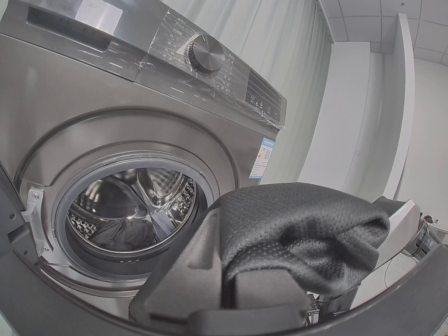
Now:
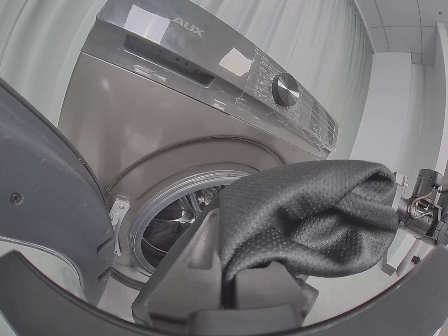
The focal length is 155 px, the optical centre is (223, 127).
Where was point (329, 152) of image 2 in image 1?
[278, 130]
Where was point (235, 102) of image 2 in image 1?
[139, 67]
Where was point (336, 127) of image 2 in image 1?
[284, 104]
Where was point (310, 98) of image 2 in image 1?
[245, 68]
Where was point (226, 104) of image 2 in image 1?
[129, 70]
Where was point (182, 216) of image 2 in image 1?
[134, 213]
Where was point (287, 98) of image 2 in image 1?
[207, 62]
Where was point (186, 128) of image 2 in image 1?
[84, 99]
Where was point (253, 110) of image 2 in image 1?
[165, 77]
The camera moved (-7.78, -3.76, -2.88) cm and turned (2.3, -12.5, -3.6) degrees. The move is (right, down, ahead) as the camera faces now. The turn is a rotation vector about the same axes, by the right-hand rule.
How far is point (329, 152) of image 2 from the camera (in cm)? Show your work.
In image 1: (278, 130)
Lens distortion: too large to triangulate
Estimated depth ~ 39.9 cm
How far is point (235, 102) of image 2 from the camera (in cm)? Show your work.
In image 1: (139, 67)
Lens distortion: too large to triangulate
Estimated depth ~ 22.5 cm
